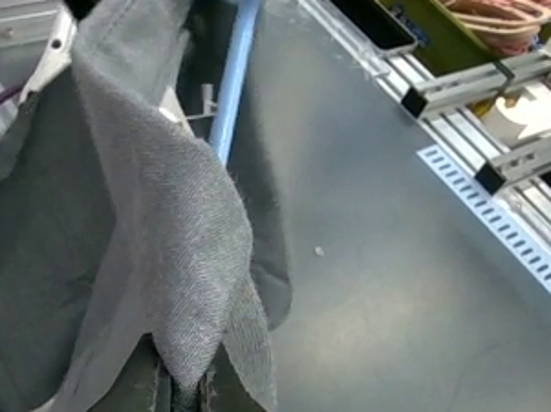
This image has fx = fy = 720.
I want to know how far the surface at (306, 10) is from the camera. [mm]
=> 935mm, roughly.
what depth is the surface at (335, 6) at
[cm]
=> About 95cm from the camera.
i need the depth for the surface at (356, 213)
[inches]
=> Looks like 28in.
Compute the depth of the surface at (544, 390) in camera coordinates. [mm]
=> Roughly 645mm from the viewpoint.
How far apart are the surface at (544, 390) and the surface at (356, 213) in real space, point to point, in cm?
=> I'd say 23cm.
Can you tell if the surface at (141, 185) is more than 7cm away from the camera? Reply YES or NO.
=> YES
